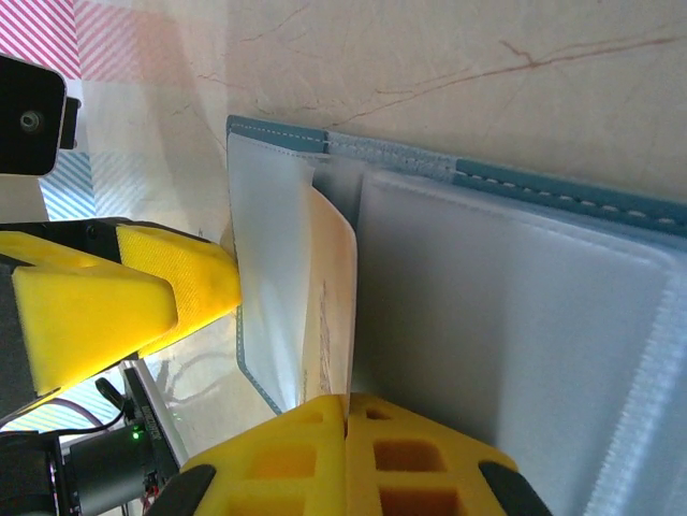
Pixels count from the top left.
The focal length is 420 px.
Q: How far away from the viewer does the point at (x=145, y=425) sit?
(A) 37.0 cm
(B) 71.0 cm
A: A
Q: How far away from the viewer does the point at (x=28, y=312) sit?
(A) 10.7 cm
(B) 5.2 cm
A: A
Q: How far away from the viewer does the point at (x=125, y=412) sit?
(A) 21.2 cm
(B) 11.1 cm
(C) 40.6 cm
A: C
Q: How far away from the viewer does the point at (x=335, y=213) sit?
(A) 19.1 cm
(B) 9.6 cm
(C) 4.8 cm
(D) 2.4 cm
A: B
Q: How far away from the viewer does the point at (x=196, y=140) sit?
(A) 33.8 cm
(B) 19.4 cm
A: B
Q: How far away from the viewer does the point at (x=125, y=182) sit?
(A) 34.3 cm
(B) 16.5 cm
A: A
